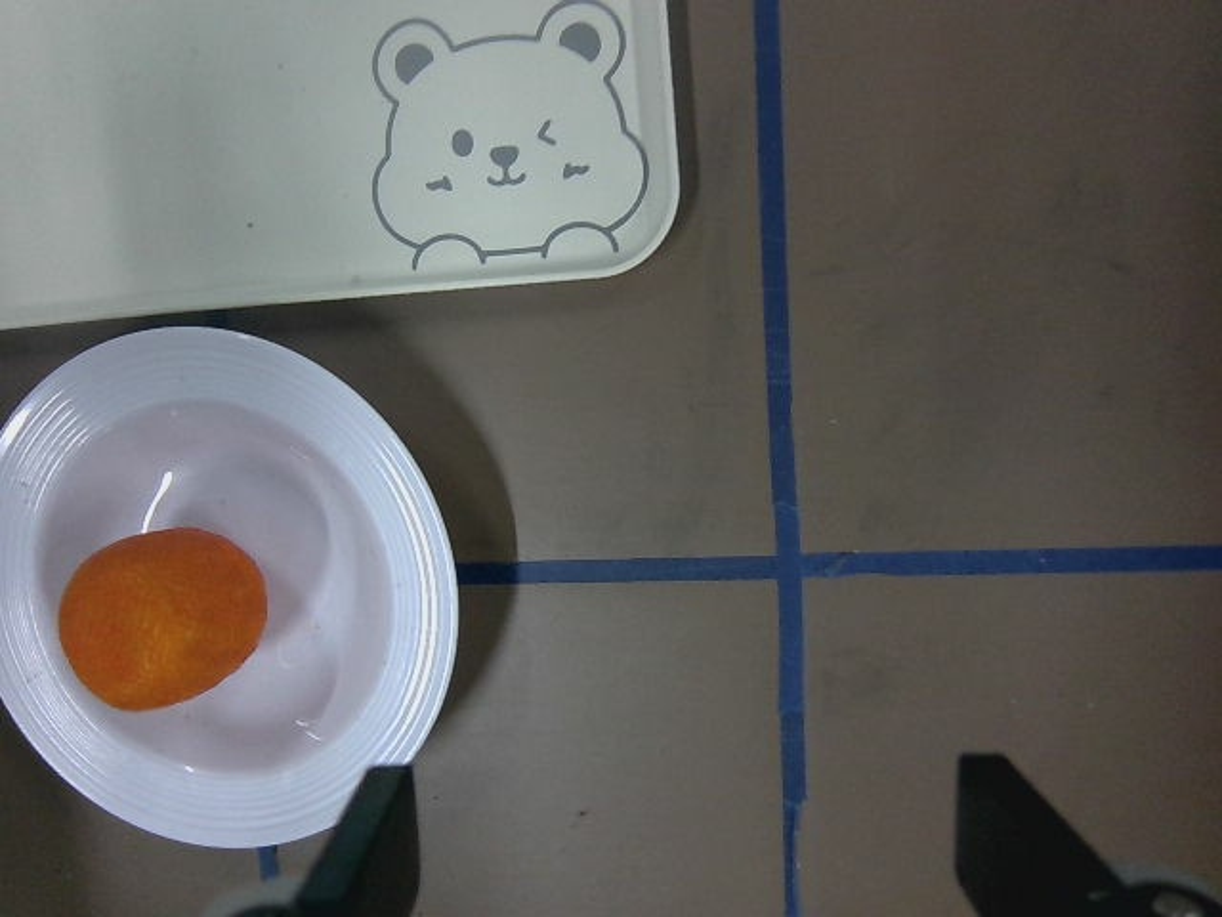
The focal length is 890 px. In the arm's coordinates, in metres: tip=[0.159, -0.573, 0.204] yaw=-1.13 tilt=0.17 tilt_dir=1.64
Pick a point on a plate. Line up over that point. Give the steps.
Plate: pixel (205, 428)
Spot straight below the gripper: (725, 568)
Offset right in the picture ~ -0.219 m
Offset up in the picture ~ 0.063 m
Picture right, in the arm's axes = (cos(yaw), sin(yaw)) = (cos(-1.13), sin(-1.13)) = (0.427, -0.904)
Picture up, in the arm's axes = (-sin(yaw), cos(yaw)) = (0.904, 0.427)
Move = offset right * picture right + offset up * picture up = -0.219 * (0.427, -0.904) + 0.063 * (0.904, 0.427) = (-0.037, 0.225) m
Target = tip + move = (0.159, -0.573) + (-0.037, 0.225) = (0.122, -0.348) m
Length of the move = sqrt((-0.037)**2 + 0.225**2) = 0.228 m
Already lined up (within 0.02 m)? 0.228 >= 0.02, so no
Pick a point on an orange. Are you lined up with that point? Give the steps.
Orange: pixel (163, 612)
Spot straight below the gripper: (725, 568)
Offset right in the picture ~ -0.209 m
Offset up in the picture ~ -0.007 m
Picture right, in the arm's axes = (cos(yaw), sin(yaw)) = (cos(-1.13), sin(-1.13)) = (0.427, -0.904)
Picture up, in the arm's axes = (-sin(yaw), cos(yaw)) = (0.904, 0.427)
Move = offset right * picture right + offset up * picture up = -0.209 * (0.427, -0.904) + (-0.007) * (0.904, 0.427) = (-0.096, 0.186) m
Target = tip + move = (0.159, -0.573) + (-0.096, 0.186) = (0.063, -0.387) m
Length of the move = sqrt((-0.096)**2 + 0.186**2) = 0.209 m
Lined up (within 0.02 m)? 0.209 >= 0.02, so no
